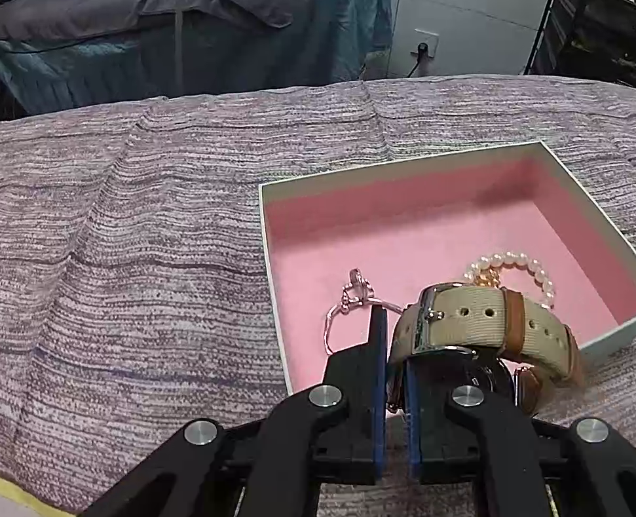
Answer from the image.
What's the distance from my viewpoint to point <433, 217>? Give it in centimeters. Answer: The depth is 27.1 cm.
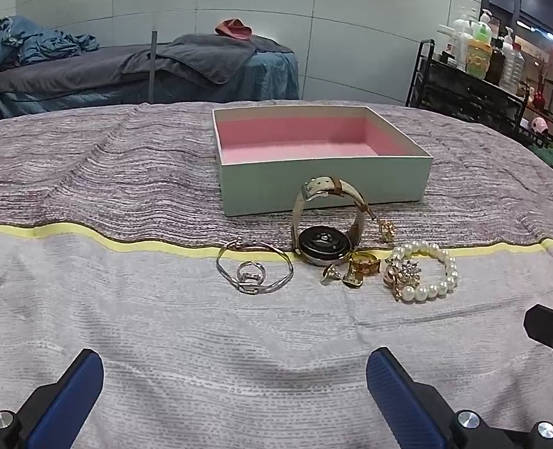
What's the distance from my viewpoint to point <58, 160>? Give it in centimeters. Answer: The depth is 32.5 cm.
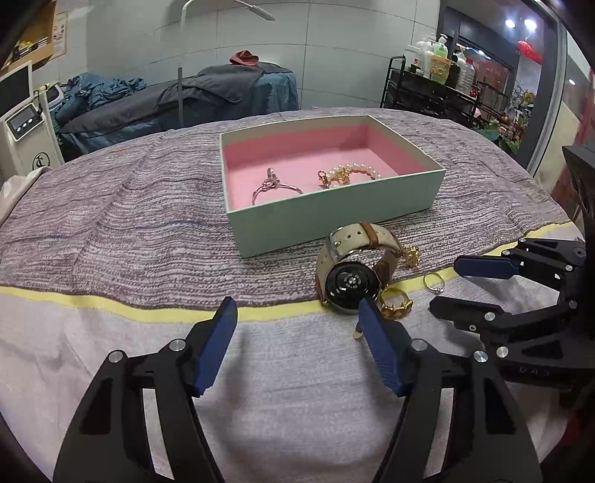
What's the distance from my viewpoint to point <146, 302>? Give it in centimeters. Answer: The depth is 13.9 cm.
